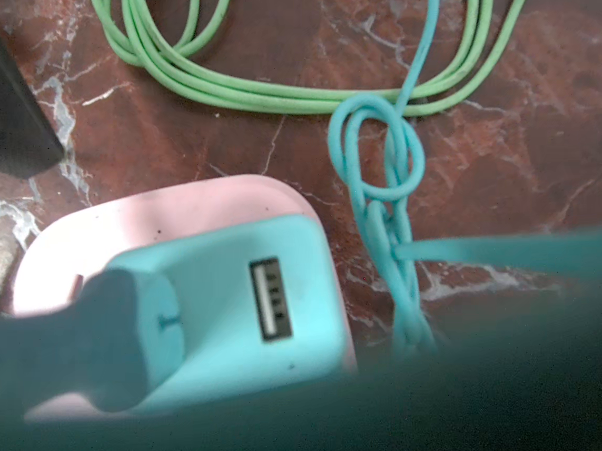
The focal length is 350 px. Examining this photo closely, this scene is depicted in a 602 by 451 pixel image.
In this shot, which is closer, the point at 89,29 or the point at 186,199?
the point at 186,199

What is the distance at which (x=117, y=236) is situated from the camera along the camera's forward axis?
10.3 centimetres

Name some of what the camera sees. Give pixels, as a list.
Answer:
- blurred teal cable (592, 248)

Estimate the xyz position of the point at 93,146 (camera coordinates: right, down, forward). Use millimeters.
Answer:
(-83, -30, 134)

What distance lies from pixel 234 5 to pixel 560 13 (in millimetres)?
130

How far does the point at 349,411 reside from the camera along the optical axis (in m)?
0.08

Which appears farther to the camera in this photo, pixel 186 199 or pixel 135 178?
pixel 135 178

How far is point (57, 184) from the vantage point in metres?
0.13

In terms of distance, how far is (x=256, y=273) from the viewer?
5.9 cm

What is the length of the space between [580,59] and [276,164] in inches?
4.93

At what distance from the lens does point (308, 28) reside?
0.476 ft

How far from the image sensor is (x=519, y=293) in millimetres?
141

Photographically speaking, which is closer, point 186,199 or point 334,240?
point 186,199

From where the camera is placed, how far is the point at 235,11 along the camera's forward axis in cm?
14.4

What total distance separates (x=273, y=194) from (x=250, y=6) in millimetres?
85

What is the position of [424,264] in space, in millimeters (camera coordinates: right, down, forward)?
(45, 14, 139)

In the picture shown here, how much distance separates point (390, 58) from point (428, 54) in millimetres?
15

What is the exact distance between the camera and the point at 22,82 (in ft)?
0.24
